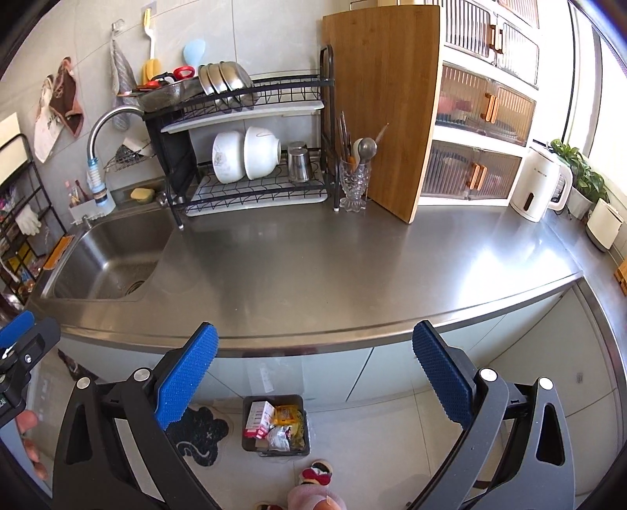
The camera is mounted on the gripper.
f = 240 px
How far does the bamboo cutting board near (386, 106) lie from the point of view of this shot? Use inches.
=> 16.7 in
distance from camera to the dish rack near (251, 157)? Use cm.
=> 55.2 cm
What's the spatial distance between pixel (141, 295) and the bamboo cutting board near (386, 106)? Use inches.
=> 26.1 in
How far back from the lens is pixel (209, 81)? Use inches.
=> 14.3 in
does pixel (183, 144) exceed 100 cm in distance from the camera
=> Nope
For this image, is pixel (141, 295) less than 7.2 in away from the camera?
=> Nope
